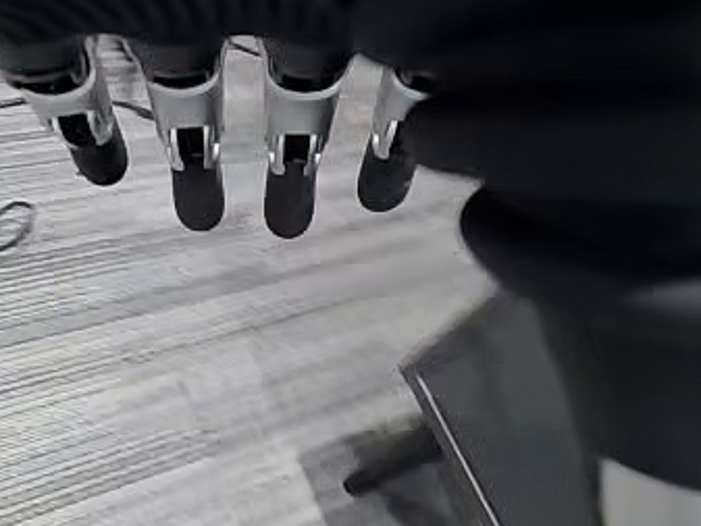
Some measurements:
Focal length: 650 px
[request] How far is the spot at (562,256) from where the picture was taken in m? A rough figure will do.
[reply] about 0.07 m
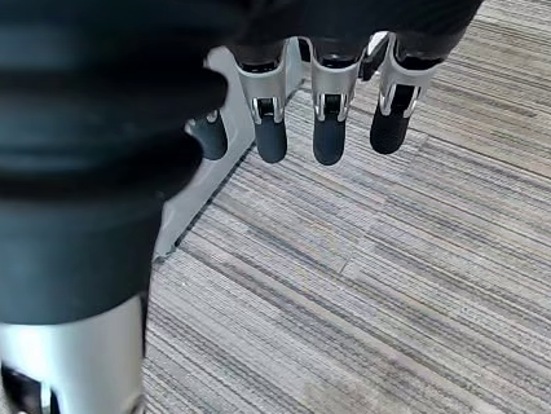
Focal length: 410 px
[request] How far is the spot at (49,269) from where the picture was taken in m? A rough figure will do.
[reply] about 0.06 m
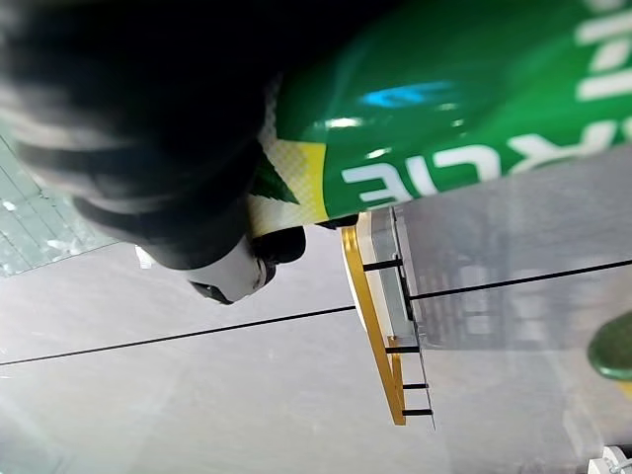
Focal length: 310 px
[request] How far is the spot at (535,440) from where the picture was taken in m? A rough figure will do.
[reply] about 0.50 m
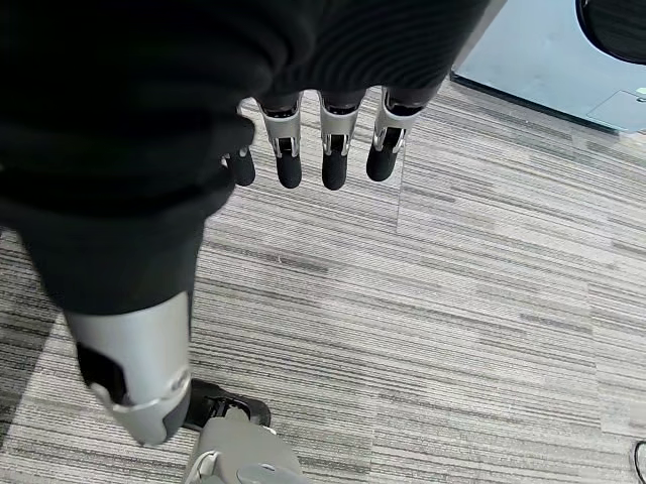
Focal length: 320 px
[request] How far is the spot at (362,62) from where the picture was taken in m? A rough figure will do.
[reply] about 0.07 m
